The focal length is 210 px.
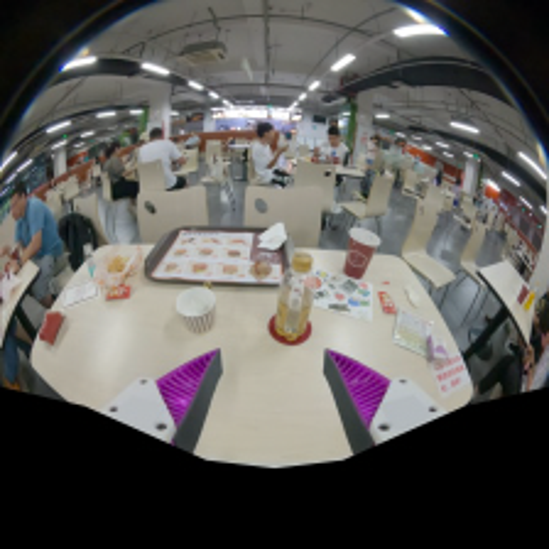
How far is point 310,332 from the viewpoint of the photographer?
16.83 inches

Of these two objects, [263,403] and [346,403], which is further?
[263,403]

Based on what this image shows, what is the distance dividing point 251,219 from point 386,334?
66.9 centimetres

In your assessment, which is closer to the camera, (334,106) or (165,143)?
(165,143)

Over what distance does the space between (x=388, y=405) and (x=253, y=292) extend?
453 millimetres

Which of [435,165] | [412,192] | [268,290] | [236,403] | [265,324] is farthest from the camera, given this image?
[435,165]

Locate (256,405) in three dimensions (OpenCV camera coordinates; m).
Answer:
(-0.032, 0.214, 0.298)

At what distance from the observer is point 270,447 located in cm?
24.0

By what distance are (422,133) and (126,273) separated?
895.5cm

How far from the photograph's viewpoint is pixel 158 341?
37.0 centimetres

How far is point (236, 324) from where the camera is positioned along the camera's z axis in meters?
0.43

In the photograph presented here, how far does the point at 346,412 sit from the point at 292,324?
0.29 m

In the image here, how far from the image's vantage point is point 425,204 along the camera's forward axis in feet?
3.87

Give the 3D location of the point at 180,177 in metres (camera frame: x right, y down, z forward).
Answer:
(-1.151, -1.151, 2.208)

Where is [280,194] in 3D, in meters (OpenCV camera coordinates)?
(0.020, -0.322, 0.839)

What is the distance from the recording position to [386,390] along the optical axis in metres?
0.08

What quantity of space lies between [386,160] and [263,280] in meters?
6.59

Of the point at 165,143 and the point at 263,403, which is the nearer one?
the point at 263,403

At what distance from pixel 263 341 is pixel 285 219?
0.61 metres

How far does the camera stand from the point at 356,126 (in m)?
4.95

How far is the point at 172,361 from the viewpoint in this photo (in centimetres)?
34.2

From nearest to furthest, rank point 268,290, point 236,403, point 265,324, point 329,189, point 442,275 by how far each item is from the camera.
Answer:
point 236,403, point 265,324, point 268,290, point 442,275, point 329,189

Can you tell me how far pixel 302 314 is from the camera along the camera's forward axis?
36.0 cm
